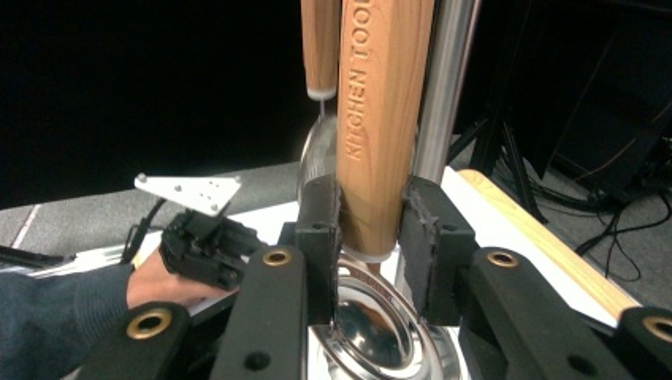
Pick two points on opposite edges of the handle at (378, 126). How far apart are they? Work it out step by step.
Real span ≈ 2.0 cm
Endpoints: (337, 125), (415, 128)
Span in pixels = √((415 − 337)² + (128 − 125)²) = 78 px
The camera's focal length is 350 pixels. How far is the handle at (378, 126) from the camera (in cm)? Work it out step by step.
Distance = focal length × real span ÷ span in pixels = 350 × 2.0 ÷ 78 = 9.0 cm
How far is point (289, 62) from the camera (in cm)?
118.5
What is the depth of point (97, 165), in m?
1.17
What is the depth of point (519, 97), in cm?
139.1
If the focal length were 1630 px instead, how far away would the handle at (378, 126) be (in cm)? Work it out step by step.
Distance = focal length × real span ÷ span in pixels = 1630 × 2.0 ÷ 78 = 41.8 cm
